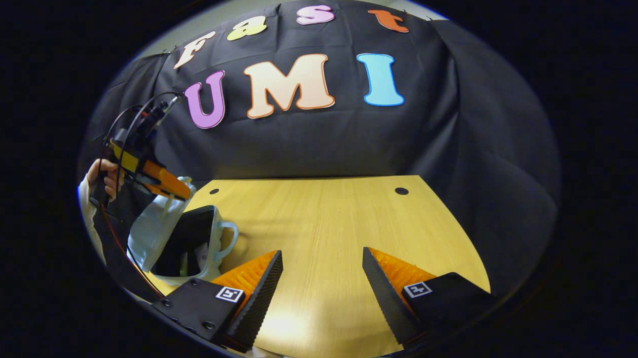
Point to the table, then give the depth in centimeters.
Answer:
[340,229], 45.4 centimeters

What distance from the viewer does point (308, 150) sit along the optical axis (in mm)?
691

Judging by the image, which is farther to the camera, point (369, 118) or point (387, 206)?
point (369, 118)

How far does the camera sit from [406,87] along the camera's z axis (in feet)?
1.69

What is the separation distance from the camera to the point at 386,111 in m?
0.58

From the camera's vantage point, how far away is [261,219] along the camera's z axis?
0.51 metres

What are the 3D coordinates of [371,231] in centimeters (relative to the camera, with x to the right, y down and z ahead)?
(15.2, 17.2, 43.1)

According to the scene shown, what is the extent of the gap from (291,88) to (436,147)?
2.386 ft

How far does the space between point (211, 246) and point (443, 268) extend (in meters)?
0.58

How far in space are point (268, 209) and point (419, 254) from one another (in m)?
0.51

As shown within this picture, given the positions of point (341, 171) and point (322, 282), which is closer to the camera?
point (322, 282)

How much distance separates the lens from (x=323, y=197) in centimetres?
61.4

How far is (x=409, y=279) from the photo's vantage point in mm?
79

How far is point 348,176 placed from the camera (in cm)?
74.9

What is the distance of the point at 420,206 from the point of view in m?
0.50

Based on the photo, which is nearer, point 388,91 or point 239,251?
point 239,251

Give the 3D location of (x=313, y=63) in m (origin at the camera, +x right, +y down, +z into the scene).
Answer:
(-0.025, -0.549, 0.518)

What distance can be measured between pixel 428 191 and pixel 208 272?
2.688 ft
